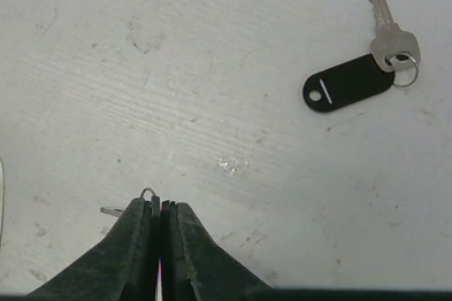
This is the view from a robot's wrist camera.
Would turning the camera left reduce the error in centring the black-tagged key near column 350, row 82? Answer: no
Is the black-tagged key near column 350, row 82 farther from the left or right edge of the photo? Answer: left
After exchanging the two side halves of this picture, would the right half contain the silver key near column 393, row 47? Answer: no
